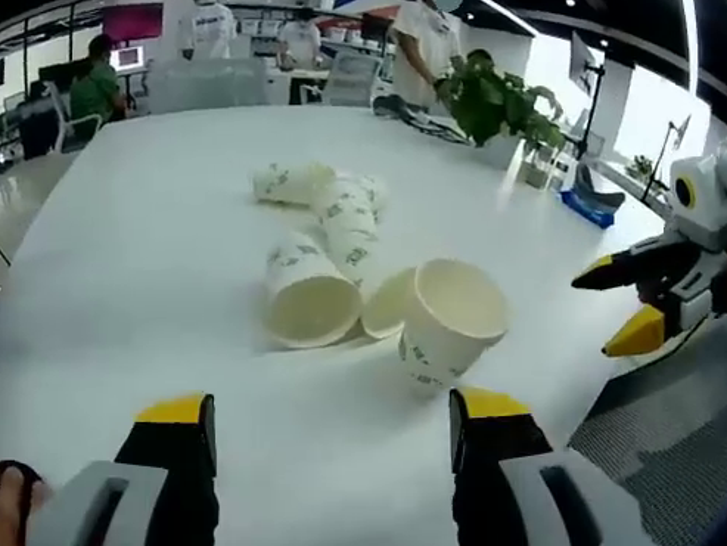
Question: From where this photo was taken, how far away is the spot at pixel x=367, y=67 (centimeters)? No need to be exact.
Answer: 214

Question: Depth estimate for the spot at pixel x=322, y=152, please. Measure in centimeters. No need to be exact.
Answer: 63

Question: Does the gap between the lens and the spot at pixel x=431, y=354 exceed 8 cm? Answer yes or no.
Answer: yes

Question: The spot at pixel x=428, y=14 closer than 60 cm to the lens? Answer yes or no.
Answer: no

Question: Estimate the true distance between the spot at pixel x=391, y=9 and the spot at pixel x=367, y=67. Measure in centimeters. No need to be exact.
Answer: 415

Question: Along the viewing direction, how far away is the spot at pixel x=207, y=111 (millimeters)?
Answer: 852

